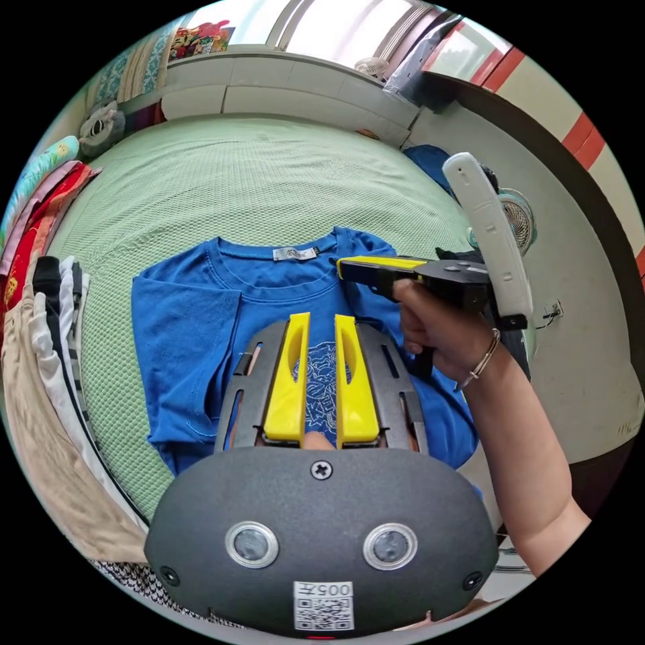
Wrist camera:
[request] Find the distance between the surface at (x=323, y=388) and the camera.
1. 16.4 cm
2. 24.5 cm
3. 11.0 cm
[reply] 2
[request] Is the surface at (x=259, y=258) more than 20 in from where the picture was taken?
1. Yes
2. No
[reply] 2
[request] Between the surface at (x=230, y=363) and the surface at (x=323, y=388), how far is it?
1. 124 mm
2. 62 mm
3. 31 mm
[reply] 1
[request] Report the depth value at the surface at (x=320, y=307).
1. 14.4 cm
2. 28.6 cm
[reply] 2
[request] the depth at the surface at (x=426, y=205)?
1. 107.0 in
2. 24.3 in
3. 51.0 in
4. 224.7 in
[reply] 2
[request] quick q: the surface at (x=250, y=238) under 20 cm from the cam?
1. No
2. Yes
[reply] 1
